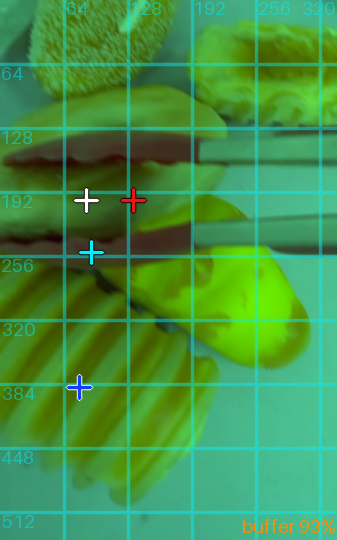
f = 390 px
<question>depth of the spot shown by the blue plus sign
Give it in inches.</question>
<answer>The z-distance from the camera to the spot shown by the blue plus sign is 6.5 inches.</answer>
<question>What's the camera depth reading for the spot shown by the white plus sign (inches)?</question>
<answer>The spot shown by the white plus sign lies at roughly 5.9 inches from the camera.</answer>
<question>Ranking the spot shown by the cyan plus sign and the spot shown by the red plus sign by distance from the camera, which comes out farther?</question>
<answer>Of the spot shown by the cyan plus sign and the spot shown by the red plus sign, the more remote from the camera is the spot shown by the red plus sign.</answer>
